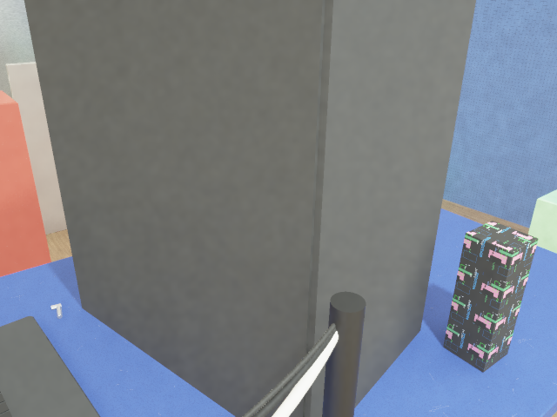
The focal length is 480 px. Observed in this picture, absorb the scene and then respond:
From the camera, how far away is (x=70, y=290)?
86.5cm

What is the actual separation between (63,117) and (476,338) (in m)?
0.65

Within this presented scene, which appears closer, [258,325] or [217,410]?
[258,325]

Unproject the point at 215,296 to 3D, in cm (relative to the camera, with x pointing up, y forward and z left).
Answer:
(-10.3, 55.8, 7.3)

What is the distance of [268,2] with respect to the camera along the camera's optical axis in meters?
0.38

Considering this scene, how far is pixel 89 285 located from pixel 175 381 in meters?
0.22

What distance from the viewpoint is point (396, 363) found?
0.71m

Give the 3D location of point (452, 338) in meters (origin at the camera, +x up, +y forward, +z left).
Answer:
(-0.195, 0.719, -0.261)

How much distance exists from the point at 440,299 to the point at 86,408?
59.3cm

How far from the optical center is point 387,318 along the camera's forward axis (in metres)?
0.63

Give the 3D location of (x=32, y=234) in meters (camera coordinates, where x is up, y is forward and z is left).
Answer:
(-0.103, 1.932, 0.984)

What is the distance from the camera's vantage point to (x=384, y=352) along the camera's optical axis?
661 millimetres

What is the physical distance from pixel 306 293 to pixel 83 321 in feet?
1.59

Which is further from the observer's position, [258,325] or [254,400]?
[254,400]

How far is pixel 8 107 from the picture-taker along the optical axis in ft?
5.67

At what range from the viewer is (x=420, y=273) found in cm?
69.3

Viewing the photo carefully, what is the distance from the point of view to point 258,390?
0.56 metres

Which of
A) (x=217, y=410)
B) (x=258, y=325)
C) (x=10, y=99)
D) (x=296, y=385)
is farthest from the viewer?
(x=10, y=99)

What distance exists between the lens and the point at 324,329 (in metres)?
0.49

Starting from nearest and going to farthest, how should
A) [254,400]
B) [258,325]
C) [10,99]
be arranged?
[258,325] < [254,400] < [10,99]

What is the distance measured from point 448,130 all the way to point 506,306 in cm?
25.5

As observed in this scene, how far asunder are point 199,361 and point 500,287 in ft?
1.34
